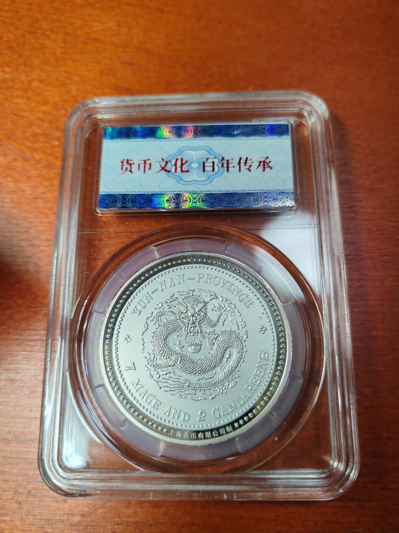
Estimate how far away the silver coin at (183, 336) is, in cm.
8.7
